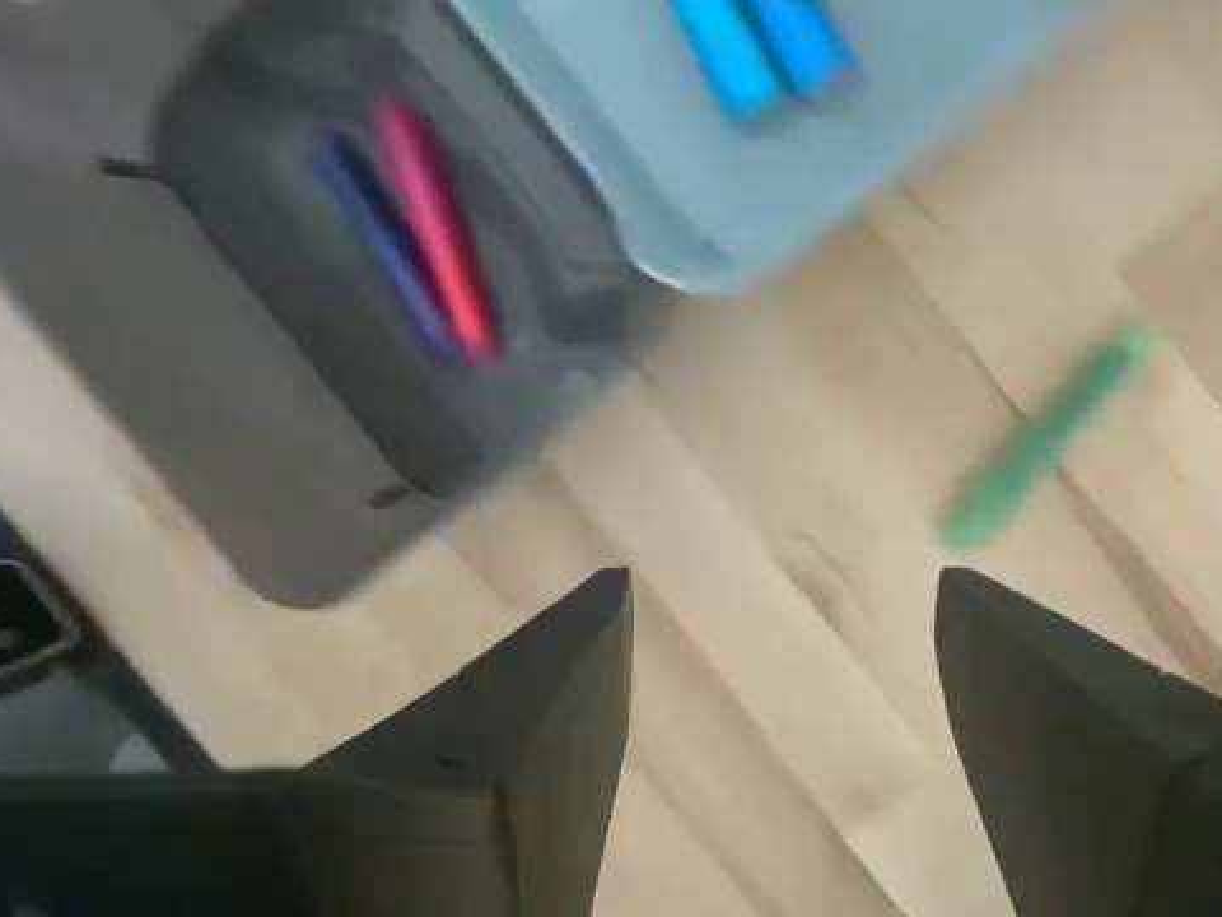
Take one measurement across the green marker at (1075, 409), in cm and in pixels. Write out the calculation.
Real size ≈ 9.0 cm
Edges: (944, 544), (1152, 331)
Size in pixels = √((1152 − 944)² + (544 − 331)²) = 298 px
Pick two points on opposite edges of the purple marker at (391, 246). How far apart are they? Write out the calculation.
Real size ≈ 8.7 cm
Edges: (324, 130), (454, 354)
Size in pixels = √((454 − 324)² + (354 − 130)²) = 259 px
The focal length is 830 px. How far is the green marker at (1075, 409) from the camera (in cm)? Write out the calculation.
Distance = focal length × real size / size in pixels = 830 × 9.0 / 298 = 25.1 cm
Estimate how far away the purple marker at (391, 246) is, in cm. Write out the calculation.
Distance = focal length × real size / size in pixels = 830 × 8.7 / 259 = 27.9 cm
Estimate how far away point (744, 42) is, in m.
0.23
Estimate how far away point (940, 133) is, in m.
0.24
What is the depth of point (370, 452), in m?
0.29
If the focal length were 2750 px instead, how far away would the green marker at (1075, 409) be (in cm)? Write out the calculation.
Distance = focal length × real size / size in pixels = 2750 × 9.0 / 298 = 83.1 cm
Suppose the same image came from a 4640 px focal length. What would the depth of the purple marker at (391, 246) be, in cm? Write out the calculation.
Distance = focal length × real size / size in pixels = 4640 × 8.7 / 259 = 155.9 cm
